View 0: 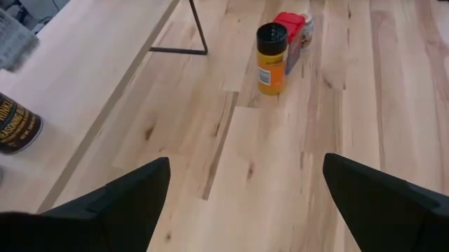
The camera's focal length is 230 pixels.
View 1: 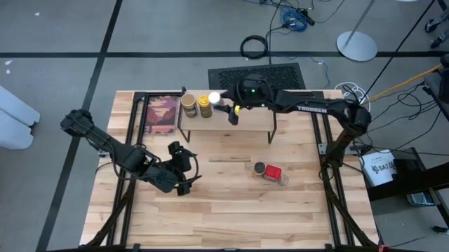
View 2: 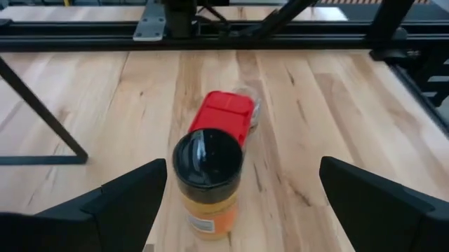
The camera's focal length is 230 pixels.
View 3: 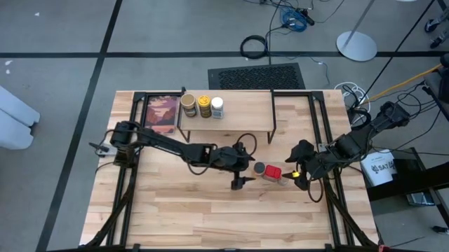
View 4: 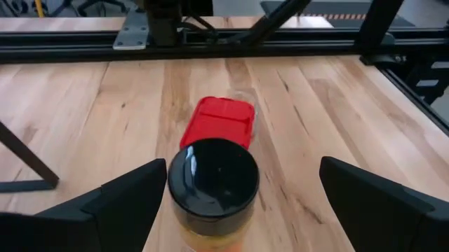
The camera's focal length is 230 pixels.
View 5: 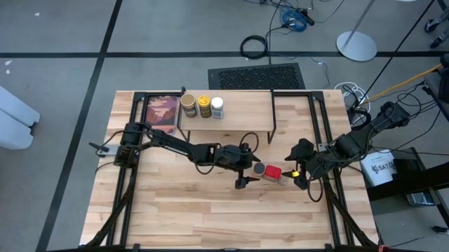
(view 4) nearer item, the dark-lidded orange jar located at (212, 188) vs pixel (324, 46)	The dark-lidded orange jar located at (212, 188).
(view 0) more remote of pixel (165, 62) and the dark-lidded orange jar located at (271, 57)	Pixel (165, 62).
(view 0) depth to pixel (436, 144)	12 inches.
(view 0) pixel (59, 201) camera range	14 inches.
